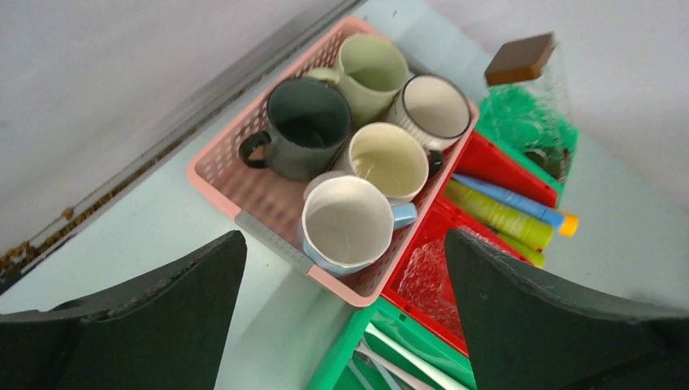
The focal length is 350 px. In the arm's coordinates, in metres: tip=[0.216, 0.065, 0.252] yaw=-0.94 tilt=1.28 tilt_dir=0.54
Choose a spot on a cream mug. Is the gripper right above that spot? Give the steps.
Cream mug: at (388, 160)
Going straight down, the gripper lands at: (283, 302)
Offset right in the image ≈ 0.113 m
Offset up in the image ≈ 0.165 m
Image right, in the arm's axes = (cos(yaw), sin(yaw)) = (cos(-0.94), sin(-0.94)) = (0.590, -0.808)
Image up, in the arm's axes = (-sin(yaw), cos(yaw)) = (0.808, 0.590)
Move = offset right · image right + offset up · image up = 0.113 · (0.590, -0.808) + 0.165 · (0.808, 0.590) = (0.200, 0.006) m
New position = tip + move = (0.216, 0.065) + (0.200, 0.006) = (0.416, 0.071) m
Distance to move = √(0.200² + 0.006²) = 0.200 m
Lined up (within 0.02 m)? 0.200 ≥ 0.02, so no
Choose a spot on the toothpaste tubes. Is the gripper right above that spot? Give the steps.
Toothpaste tubes: at (503, 210)
Going straight down, the gripper lands at: (283, 302)
Offset right in the image ≈ 0.241 m
Offset up in the image ≈ 0.100 m
Image right, in the arm's axes = (cos(yaw), sin(yaw)) = (cos(-0.94), sin(-0.94)) = (0.590, -0.808)
Image up, in the arm's axes = (-sin(yaw), cos(yaw)) = (0.808, 0.590)
Move = offset right · image right + offset up · image up = 0.241 · (0.590, -0.808) + 0.100 · (0.808, 0.590) = (0.223, -0.136) m
New position = tip + move = (0.216, 0.065) + (0.223, -0.136) = (0.439, -0.071) m
Distance to move = √(0.223² + (-0.136)²) = 0.261 m
Lined up (within 0.02 m)? 0.261 ≥ 0.02, so no
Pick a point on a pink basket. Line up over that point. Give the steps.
Pink basket: at (269, 204)
Going straight down, the gripper lands at: (283, 302)
Offset right in the image ≈ -0.023 m
Offset up in the image ≈ 0.107 m
Image right, in the arm's axes = (cos(yaw), sin(yaw)) = (cos(-0.94), sin(-0.94)) = (0.590, -0.808)
Image up, in the arm's axes = (-sin(yaw), cos(yaw)) = (0.808, 0.590)
Move = offset right · image right + offset up · image up = -0.023 · (0.590, -0.808) + 0.107 · (0.808, 0.590) = (0.073, 0.082) m
New position = tip + move = (0.216, 0.065) + (0.073, 0.082) = (0.289, 0.147) m
Distance to move = √(0.073² + 0.082²) = 0.110 m
Lined up already (within 0.02 m)? 0.110 ≥ 0.02, so no
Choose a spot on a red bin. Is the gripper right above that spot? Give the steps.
Red bin: at (497, 167)
Going straight down, the gripper lands at: (283, 302)
Offset right in the image ≈ 0.250 m
Offset up in the image ≈ 0.161 m
Image right, in the arm's axes = (cos(yaw), sin(yaw)) = (cos(-0.94), sin(-0.94)) = (0.590, -0.808)
Image up, in the arm's axes = (-sin(yaw), cos(yaw)) = (0.808, 0.590)
Move = offset right · image right + offset up · image up = 0.250 · (0.590, -0.808) + 0.161 · (0.808, 0.590) = (0.278, -0.107) m
New position = tip + move = (0.216, 0.065) + (0.278, -0.107) = (0.494, -0.042) m
Distance to move = √(0.278² + (-0.107)²) = 0.298 m
Lined up (within 0.02 m)? 0.298 ≥ 0.02, so no
